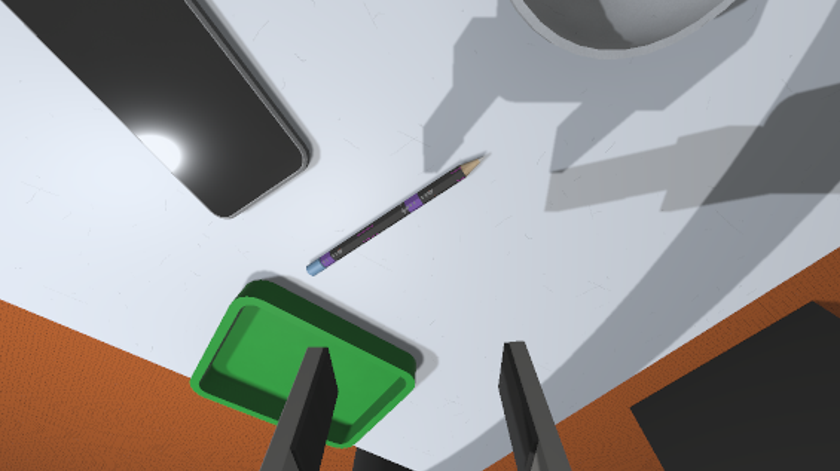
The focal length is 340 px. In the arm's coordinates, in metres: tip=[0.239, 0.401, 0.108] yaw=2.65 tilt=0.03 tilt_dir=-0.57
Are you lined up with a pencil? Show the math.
Pencil: at (393, 216)
Where the gripper would land: (424, 230)
Error right in the image: about -0.019 m
Error up in the image: about 0.014 m
Image right, in the arm's axes = (cos(yaw), sin(yaw)) = (cos(2.65), sin(2.65)) = (-0.882, 0.472)
Image up, in the arm's axes = (-sin(yaw), cos(yaw)) = (-0.472, -0.882)
Move = error right * image right + error up * image up = -0.019 * (-0.882, 0.472) + 0.014 * (-0.472, -0.882) = (0.010, -0.021) m
Target = tip + move = (0.239, 0.401) + (0.010, -0.021) = (0.249, 0.380) m
Length of the move = sqrt(0.010^2 + (-0.021)^2) = 0.023 m
Lined up (within 0.02 m)? 0.023 >= 0.02, so no
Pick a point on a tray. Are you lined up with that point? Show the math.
Tray: at (278, 351)
Where the gripper would land: (424, 230)
Error right in the image: about -0.118 m
Error up in the image: about -0.103 m
Image right, in the arm's axes = (cos(yaw), sin(yaw)) = (cos(2.65), sin(2.65)) = (-0.882, 0.472)
Image up, in the arm's axes = (-sin(yaw), cos(yaw)) = (-0.472, -0.882)
Move = error right * image right + error up * image up = -0.118 * (-0.882, 0.472) + (-0.103) * (-0.472, -0.882) = (0.153, 0.035) m
Target = tip + move = (0.239, 0.401) + (0.153, 0.035) = (0.392, 0.436) m
Length of the move = sqrt(0.153^2 + 0.035^2) = 0.157 m
Lined up (within 0.02 m)? 0.157 >= 0.02, so no
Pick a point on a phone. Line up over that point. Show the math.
Phone: at (137, 46)
Where the gripper would land: (424, 230)
Error right in the image: about -0.133 m
Error up in the image: about 0.100 m
Image right, in the arm's axes = (cos(yaw), sin(yaw)) = (cos(2.65), sin(2.65)) = (-0.882, 0.472)
Image up, in the arm's axes = (-sin(yaw), cos(yaw)) = (-0.472, -0.882)
Move = error right * image right + error up * image up = -0.133 * (-0.882, 0.472) + 0.100 * (-0.472, -0.882) = (0.070, -0.151) m
Target = tip + move = (0.239, 0.401) + (0.070, -0.151) = (0.309, 0.250) m
Length of the move = sqrt(0.070^2 + (-0.151)^2) = 0.166 m
Lined up to begin with (within 0.02 m)? 0.166 >= 0.02, so no
